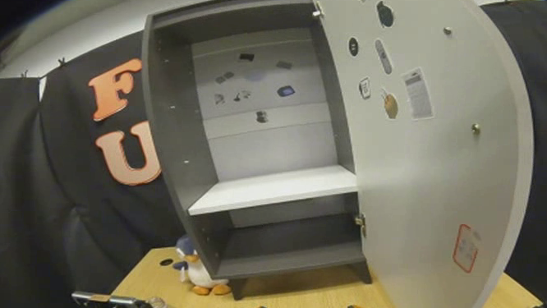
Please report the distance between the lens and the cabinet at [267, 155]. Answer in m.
0.860
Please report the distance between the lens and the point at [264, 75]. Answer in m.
0.837
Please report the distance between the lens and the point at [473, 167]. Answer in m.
0.155
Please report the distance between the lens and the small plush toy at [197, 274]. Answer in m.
0.600
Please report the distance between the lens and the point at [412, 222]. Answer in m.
0.284
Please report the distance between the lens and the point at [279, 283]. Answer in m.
0.600
